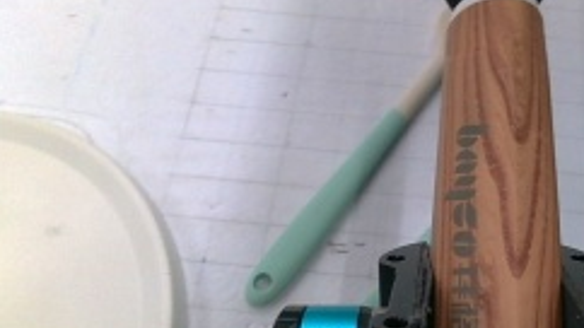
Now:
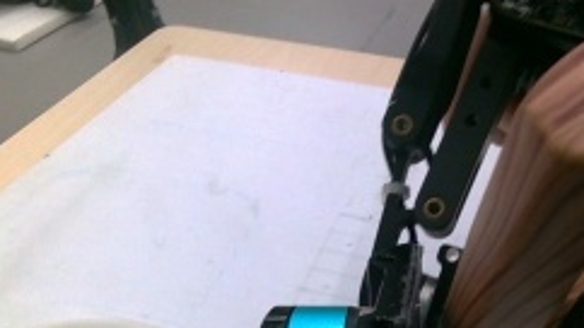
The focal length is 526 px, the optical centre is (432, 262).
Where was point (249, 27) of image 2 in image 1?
out of view
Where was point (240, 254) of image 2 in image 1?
out of view
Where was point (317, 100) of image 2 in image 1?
out of view
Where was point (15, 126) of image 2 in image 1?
out of view
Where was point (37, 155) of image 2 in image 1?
out of view
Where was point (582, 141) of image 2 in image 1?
moved
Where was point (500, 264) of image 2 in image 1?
on the gripper
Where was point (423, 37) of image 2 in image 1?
out of view
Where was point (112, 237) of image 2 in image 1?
out of view
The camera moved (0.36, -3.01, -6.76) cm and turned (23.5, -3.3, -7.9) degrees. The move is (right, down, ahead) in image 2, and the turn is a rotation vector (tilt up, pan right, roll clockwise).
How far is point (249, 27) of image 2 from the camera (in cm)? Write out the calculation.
In image 1: out of view, so can't triangulate
Estimated depth ≈ 191.3 cm
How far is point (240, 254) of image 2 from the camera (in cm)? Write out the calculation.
In image 1: out of view, so can't triangulate
Estimated depth ≈ 37.8 cm
